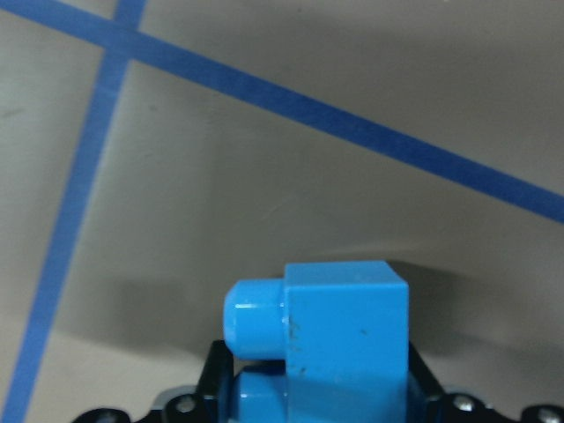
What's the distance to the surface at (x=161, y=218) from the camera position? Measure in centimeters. ~16.5 centimeters
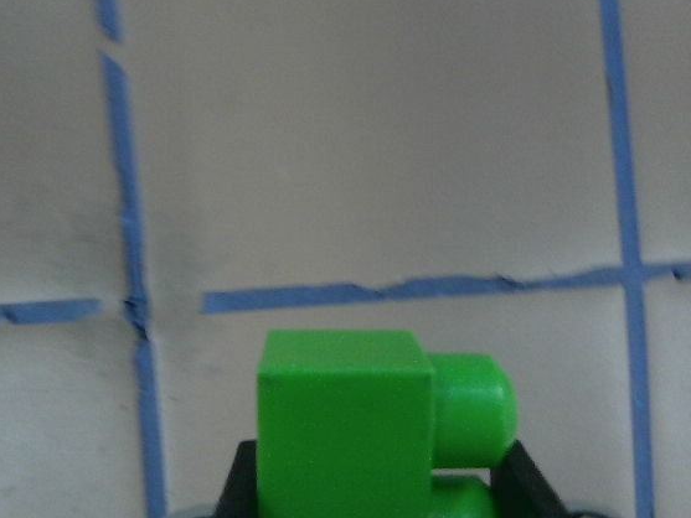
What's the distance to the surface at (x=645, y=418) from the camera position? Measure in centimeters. ~28.6 centimeters
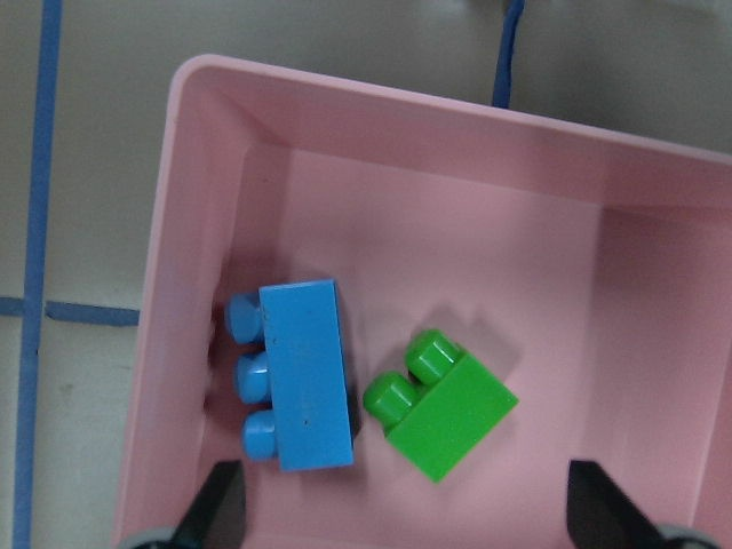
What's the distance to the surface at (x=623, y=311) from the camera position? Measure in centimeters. ~35.0 centimeters
